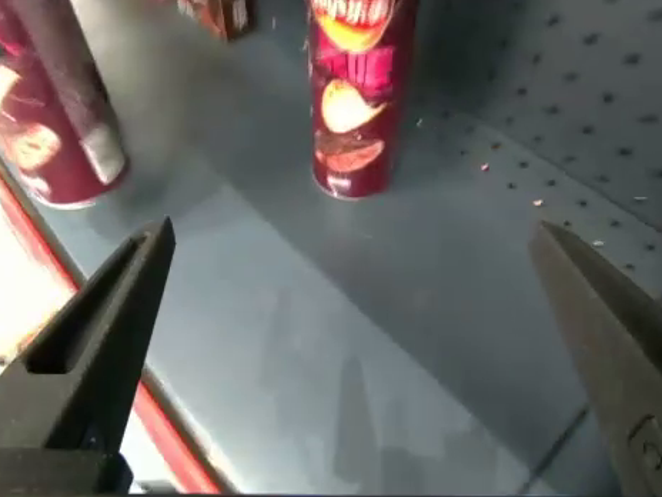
How far back from the lens is the bare shelf floor @ column 353, row 242? Answer: 0.354 m
Is the distance from the camera to pixel column 385, row 287 greater than the distance to the held can @ column 60, row 113? Reply YES or NO. Answer: YES
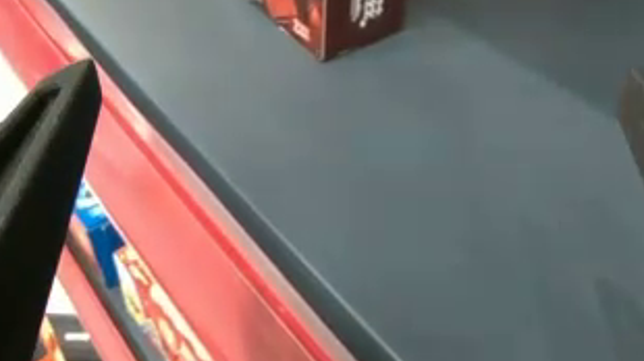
How far back from the lens is pixel column 59, row 189? Answer: 0.103 m
Is the distance from the camera to pixel column 123, row 295 greater than the distance to pixel column 480, row 113? Reply YES or NO. Answer: YES
